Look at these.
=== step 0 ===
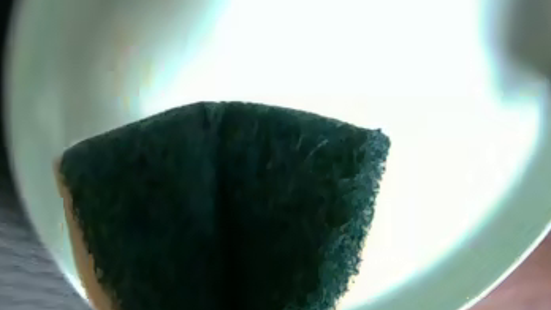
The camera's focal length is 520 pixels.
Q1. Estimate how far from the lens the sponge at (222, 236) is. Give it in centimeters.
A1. ~7.7 centimetres

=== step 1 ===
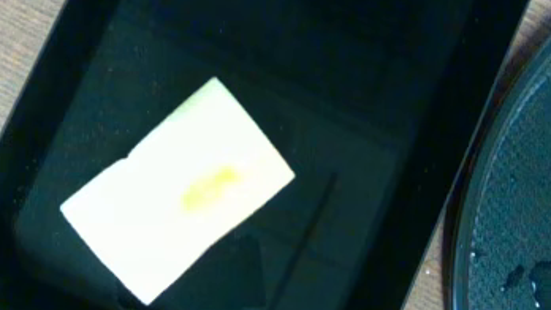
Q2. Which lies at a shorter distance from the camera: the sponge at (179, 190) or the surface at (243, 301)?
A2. the sponge at (179, 190)

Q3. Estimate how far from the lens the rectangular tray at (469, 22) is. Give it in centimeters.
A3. ~28.5 centimetres

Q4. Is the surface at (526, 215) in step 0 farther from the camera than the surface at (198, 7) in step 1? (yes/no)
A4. no

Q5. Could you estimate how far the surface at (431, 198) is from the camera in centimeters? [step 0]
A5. ~20.4 centimetres

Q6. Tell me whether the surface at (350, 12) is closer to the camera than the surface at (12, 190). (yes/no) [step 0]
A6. no

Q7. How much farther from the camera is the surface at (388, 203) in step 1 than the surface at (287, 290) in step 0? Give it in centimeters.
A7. 19.5 centimetres

